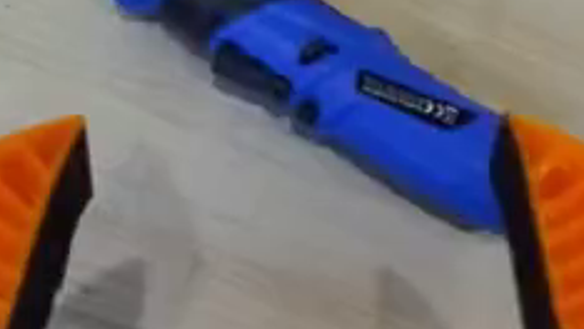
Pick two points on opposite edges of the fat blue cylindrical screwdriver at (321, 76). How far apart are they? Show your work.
Physical size ≈ 5.1 cm
Edge pixels: (291, 126), (355, 22)
Apparent size = √((355 − 291)² + (126 − 22)²) = 122 px
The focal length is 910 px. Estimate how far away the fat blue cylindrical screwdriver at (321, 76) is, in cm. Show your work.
Distance from the camera = focal length × physical size ÷ apparent size = 910 × 5.1 ÷ 122 = 38.0 cm
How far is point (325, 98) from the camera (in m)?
0.37
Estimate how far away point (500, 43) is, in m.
0.44
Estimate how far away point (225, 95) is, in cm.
40.0
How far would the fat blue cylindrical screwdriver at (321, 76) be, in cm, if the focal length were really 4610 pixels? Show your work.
Distance from the camera = focal length × physical size ÷ apparent size = 4610 × 5.1 ÷ 122 = 192.7 cm
